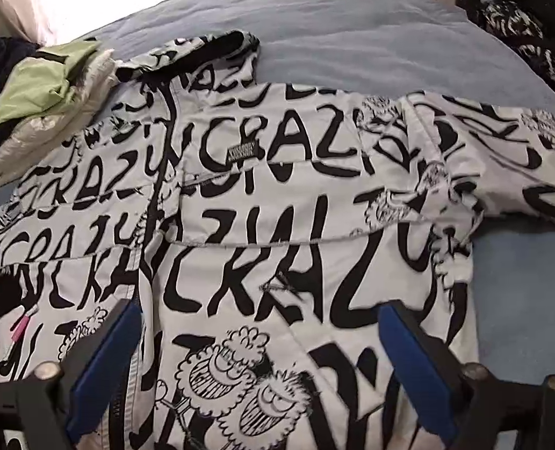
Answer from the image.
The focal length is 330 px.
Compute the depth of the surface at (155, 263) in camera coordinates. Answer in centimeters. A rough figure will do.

32 cm

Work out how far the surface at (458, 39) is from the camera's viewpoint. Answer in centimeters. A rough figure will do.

47 cm

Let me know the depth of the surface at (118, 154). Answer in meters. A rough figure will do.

0.45 m

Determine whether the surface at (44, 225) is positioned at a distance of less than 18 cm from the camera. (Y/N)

N

